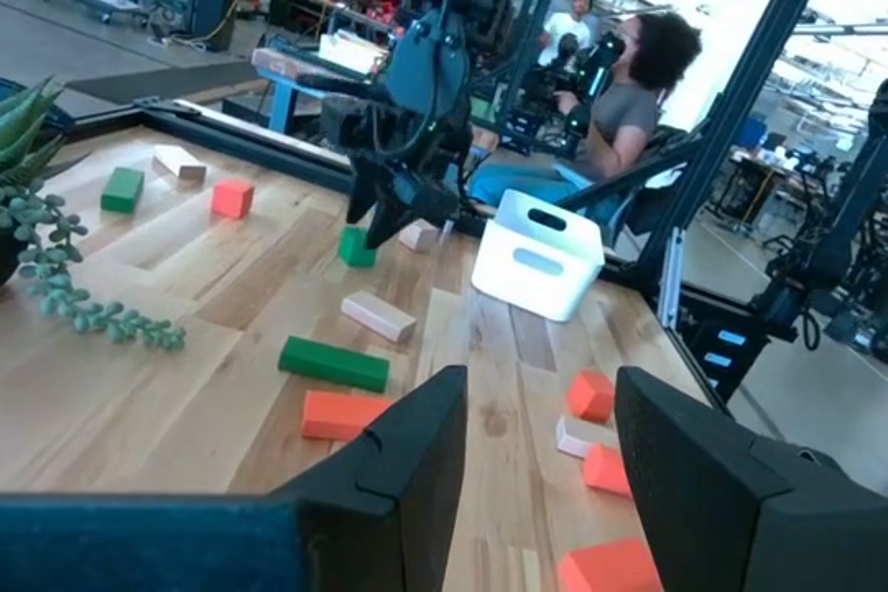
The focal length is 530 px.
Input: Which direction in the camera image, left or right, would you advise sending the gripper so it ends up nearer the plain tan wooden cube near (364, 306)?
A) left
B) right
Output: A
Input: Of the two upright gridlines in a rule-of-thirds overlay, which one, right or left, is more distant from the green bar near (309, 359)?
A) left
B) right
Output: B
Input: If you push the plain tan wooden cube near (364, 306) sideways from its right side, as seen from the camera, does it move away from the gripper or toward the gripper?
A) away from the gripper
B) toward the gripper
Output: A
